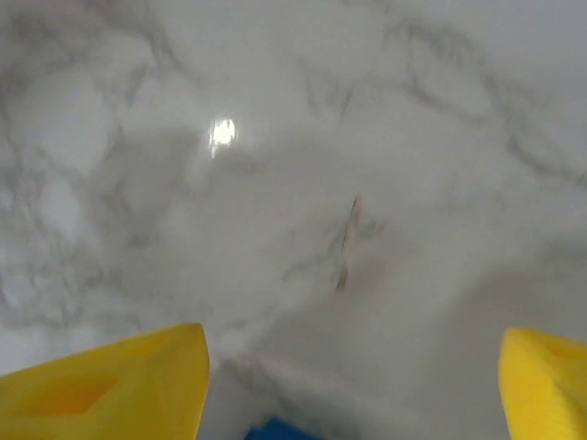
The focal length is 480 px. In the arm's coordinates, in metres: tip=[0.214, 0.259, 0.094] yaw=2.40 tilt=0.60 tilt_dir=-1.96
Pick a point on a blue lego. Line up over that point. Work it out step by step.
Blue lego: pixel (276, 436)
Where the gripper would land: (407, 295)
Error right in the image: about -0.045 m
Error up in the image: about -0.048 m
Image right, in the arm's axes = (cos(yaw), sin(yaw)) = (cos(2.40), sin(2.40)) = (-0.737, 0.675)
Image up, in the arm's axes = (-sin(yaw), cos(yaw)) = (-0.675, -0.737)
Move = error right * image right + error up * image up = -0.045 * (-0.737, 0.675) + (-0.048) * (-0.675, -0.737) = (0.066, 0.005) m
Goal = tip + move = (0.214, 0.259) + (0.066, 0.005) = (0.280, 0.264) m
Distance to move = sqrt(0.066^2 + 0.005^2) = 0.066 m
Already lined up (within 0.02 m)? 0.066 >= 0.02, so no
